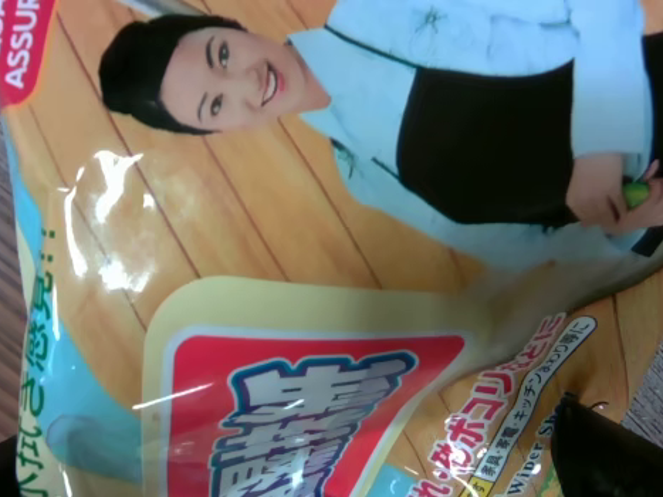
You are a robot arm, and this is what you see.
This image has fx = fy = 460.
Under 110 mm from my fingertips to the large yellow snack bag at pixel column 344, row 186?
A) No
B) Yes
B
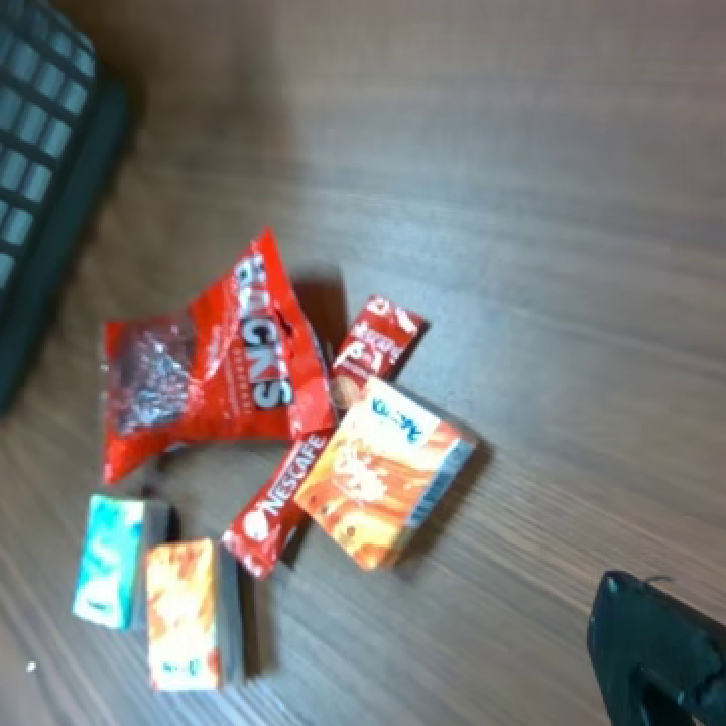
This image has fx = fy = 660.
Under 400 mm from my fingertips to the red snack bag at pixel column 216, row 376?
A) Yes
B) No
A
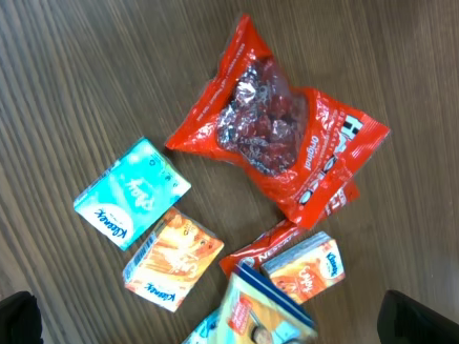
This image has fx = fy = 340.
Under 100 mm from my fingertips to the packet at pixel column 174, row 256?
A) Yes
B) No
B
